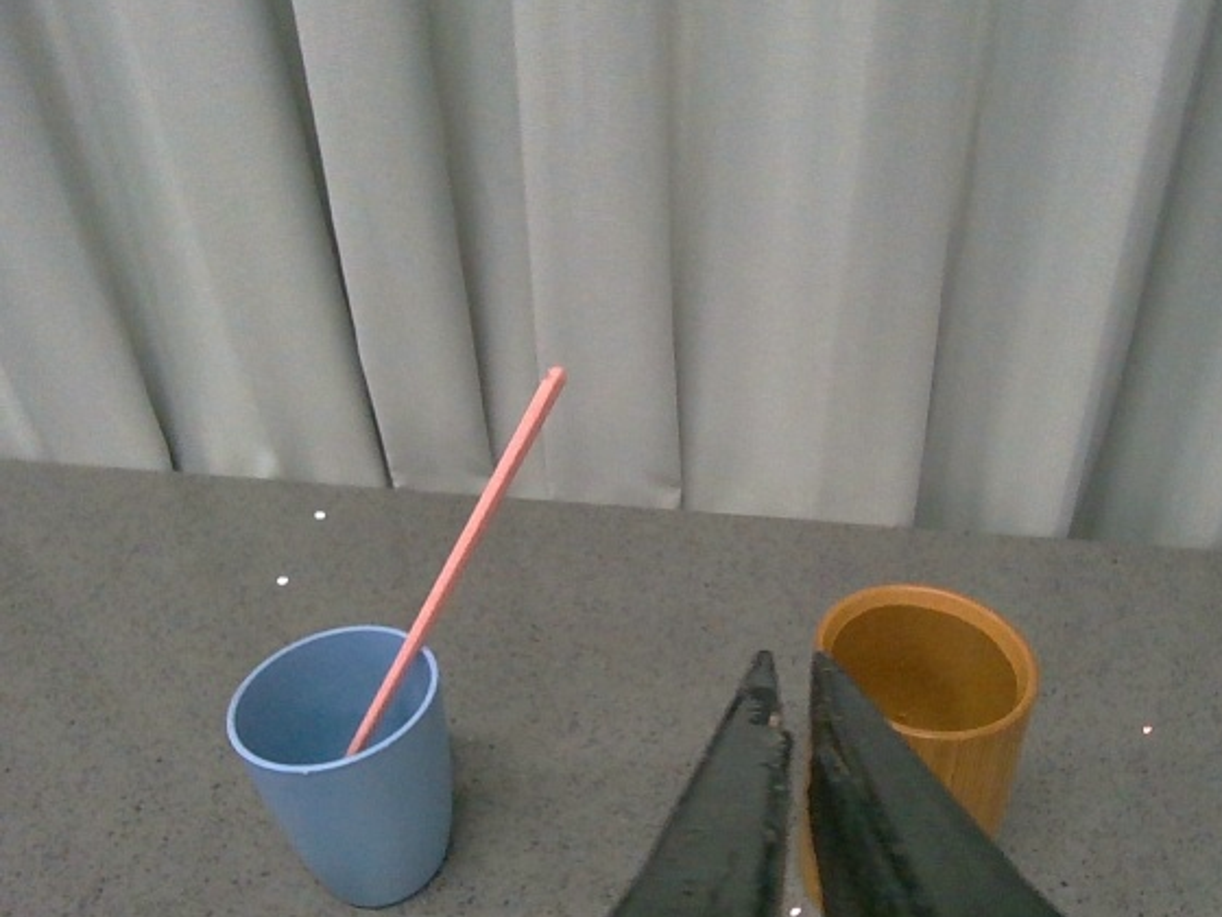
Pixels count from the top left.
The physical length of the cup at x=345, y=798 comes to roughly 4.7 inches.
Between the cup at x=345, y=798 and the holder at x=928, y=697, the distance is 9.4 inches.
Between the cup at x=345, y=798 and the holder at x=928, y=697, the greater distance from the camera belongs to the holder.
